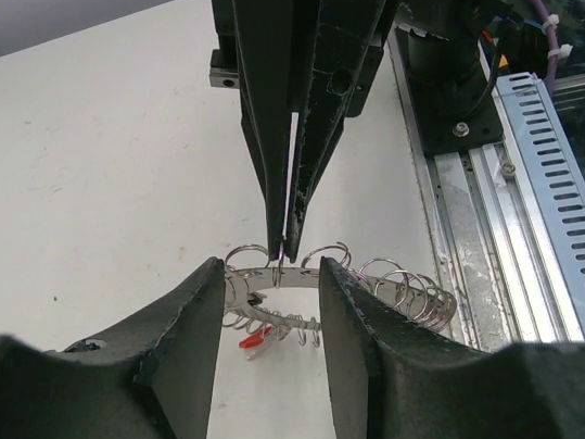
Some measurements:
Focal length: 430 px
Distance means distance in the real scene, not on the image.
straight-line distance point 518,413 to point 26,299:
52.4 cm
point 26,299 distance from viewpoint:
45.1 cm
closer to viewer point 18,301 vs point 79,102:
point 18,301
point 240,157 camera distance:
45.6 cm
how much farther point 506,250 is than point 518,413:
31.8 cm
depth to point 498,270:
35.1 cm
